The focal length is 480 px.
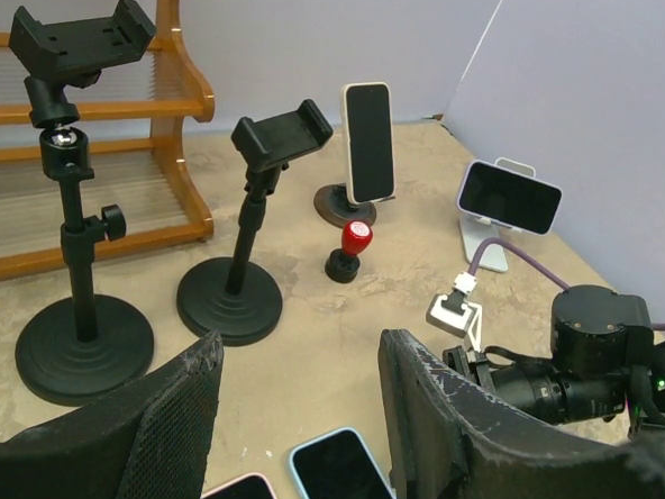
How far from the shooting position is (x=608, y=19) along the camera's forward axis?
0.756m

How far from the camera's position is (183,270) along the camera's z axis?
1.759 feet

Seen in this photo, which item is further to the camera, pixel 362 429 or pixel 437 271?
pixel 437 271

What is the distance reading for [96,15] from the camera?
1.751 ft

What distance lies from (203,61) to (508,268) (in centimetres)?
52.6

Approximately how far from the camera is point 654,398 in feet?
1.203

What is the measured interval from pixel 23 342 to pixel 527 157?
0.846m

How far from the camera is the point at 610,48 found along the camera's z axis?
0.759m

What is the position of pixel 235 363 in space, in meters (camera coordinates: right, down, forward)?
(-0.096, 0.112, 0.474)

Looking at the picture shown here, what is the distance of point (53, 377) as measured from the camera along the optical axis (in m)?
0.397

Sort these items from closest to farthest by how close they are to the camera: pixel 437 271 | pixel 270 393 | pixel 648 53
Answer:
pixel 270 393, pixel 437 271, pixel 648 53

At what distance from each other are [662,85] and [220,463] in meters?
0.782

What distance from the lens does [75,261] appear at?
0.356 metres

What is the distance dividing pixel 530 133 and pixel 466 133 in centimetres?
15.1

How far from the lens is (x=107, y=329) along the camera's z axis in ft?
1.439

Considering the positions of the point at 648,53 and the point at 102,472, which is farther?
the point at 648,53

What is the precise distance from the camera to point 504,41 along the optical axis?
0.910 metres

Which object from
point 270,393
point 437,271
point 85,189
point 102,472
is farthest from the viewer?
point 437,271

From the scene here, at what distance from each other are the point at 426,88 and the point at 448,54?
0.074 metres

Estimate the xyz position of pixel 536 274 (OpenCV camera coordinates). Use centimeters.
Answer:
(30.9, 3.9, 72.8)

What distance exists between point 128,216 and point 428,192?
46.3 cm

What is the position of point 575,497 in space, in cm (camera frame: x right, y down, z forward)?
(2.3, 2.4, 4.5)
